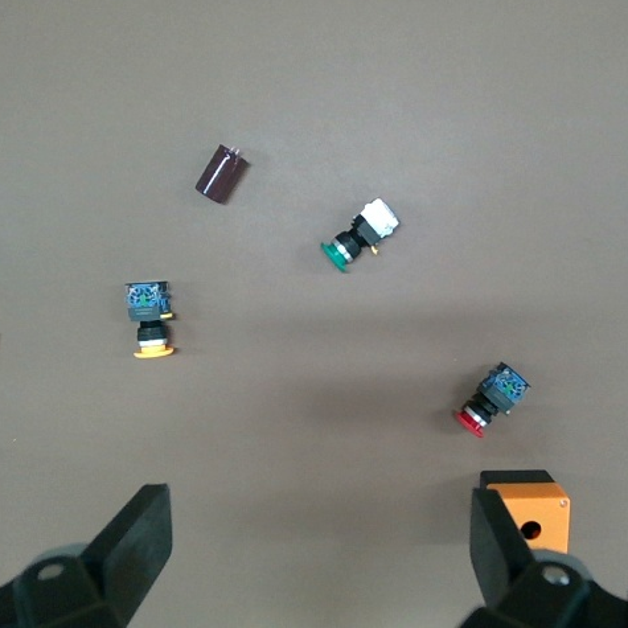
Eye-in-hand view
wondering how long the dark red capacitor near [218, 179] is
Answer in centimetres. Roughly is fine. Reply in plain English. The longest measurement of the dark red capacitor near [218, 179] is around 5cm.
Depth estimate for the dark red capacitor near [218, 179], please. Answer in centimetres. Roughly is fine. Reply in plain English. The range from the camera to the dark red capacitor near [218, 179] is 50cm.
